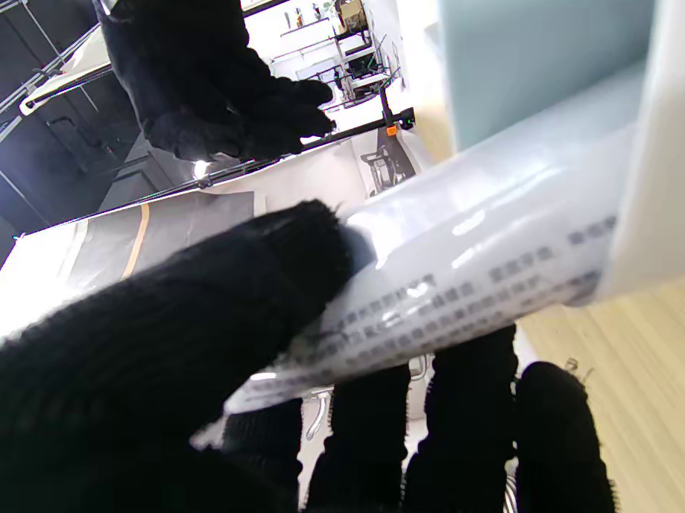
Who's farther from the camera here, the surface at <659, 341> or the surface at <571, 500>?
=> The surface at <659, 341> is the farther one.
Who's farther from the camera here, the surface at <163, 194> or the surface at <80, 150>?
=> The surface at <80, 150> is the farther one.
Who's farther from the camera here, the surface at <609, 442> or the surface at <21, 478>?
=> The surface at <609, 442> is the farther one.
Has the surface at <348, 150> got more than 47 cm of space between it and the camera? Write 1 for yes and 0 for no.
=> 1
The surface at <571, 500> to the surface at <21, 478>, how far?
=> Roughly 10.7 cm in a straight line.
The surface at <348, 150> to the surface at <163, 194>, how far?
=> About 57.1 cm apart.
